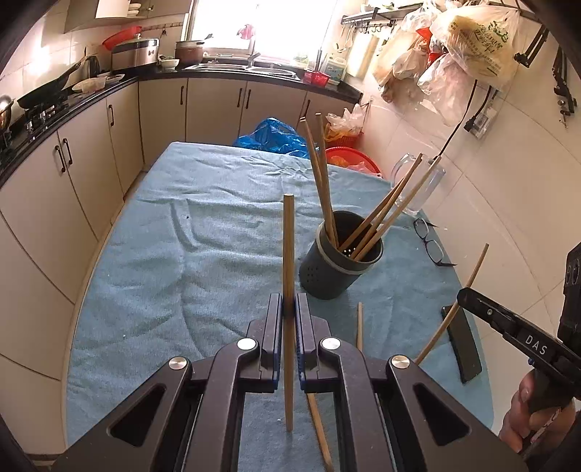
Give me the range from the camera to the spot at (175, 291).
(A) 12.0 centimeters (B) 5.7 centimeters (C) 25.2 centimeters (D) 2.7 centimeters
C
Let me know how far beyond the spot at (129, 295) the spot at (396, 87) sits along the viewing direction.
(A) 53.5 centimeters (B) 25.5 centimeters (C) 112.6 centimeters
A
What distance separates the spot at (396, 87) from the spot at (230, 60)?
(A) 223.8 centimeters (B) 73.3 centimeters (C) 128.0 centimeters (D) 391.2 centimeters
C
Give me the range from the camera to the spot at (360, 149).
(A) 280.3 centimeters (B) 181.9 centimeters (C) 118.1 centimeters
C
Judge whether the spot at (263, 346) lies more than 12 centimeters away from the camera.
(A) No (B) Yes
A
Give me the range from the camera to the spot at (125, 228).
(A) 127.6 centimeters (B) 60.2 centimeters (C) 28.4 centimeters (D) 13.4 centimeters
C
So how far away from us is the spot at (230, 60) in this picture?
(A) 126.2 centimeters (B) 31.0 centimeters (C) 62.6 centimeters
A
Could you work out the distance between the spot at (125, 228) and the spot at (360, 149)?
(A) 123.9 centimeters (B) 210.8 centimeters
A
